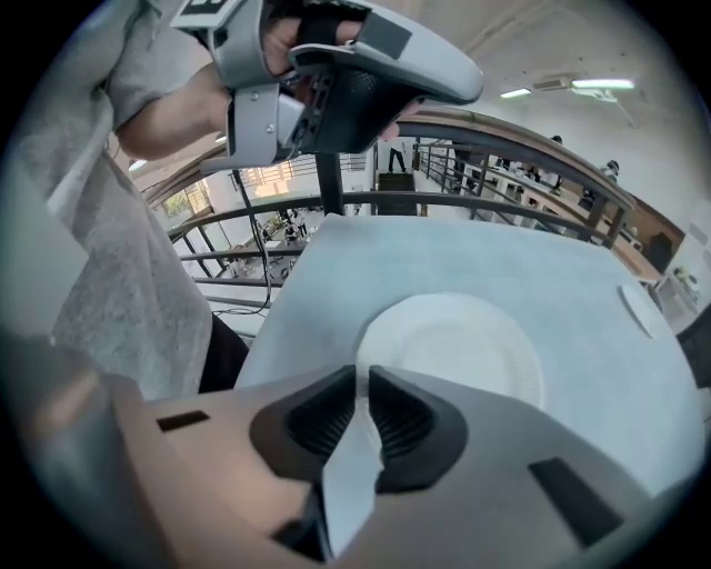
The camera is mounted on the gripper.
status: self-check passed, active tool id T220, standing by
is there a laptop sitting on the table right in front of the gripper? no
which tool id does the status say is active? T220
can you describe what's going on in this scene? a gripper with black ridged fingers is over a pale blue table with a round white plate on it. someone in a grey top stands to the left with a hand in another grey and black device. behind the table there's a railing, with people and workspaces further back in a big room.
In the actual world, the surface at (280, 316) is how far from the plate @ (468, 345)? 19.2 cm
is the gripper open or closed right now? looks closed, or nearly so
